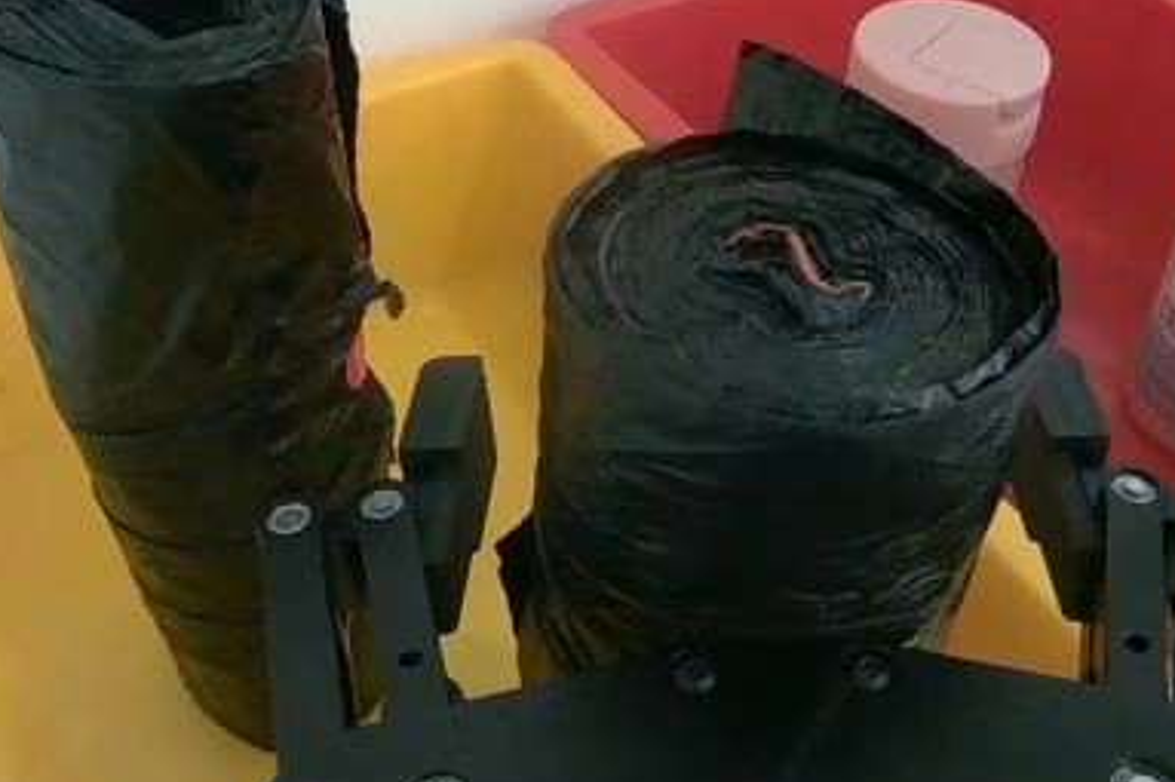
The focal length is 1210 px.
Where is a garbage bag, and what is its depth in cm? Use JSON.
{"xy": [154, 62], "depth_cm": 14.9}
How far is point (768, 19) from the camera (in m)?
0.37
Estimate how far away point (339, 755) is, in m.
0.11
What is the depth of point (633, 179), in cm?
13.4
